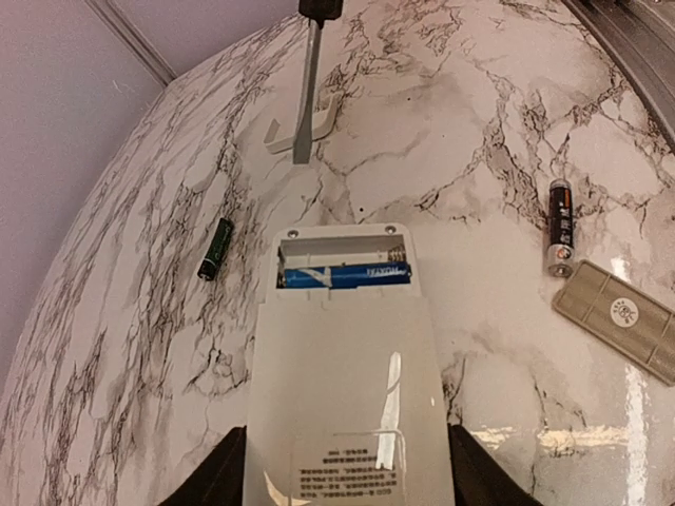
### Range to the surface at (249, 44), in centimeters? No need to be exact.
50

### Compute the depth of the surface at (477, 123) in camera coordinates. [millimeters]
178

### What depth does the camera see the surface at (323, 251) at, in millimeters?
133

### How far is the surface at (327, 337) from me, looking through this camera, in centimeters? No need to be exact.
10

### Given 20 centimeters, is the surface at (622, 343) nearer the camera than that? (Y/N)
Y

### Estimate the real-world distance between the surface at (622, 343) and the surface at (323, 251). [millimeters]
114

